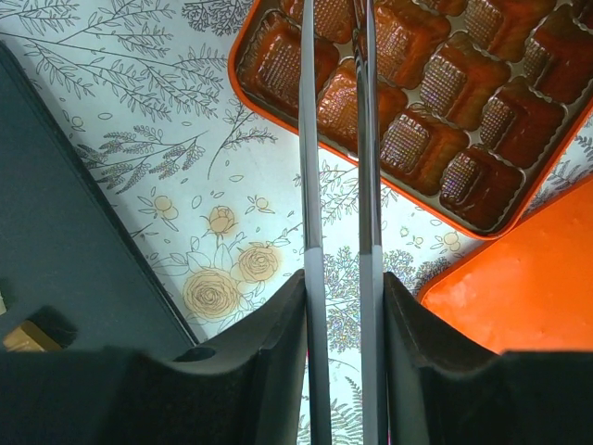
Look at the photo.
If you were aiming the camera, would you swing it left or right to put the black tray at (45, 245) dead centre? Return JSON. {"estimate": "left"}
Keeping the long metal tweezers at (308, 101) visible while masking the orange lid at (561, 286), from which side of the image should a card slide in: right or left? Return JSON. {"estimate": "right"}
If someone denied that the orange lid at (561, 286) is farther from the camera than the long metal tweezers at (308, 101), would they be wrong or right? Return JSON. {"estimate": "wrong"}
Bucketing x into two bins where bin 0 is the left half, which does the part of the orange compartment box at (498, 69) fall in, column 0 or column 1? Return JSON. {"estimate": "column 1"}
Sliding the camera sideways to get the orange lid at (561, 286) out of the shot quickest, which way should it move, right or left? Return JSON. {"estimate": "left"}
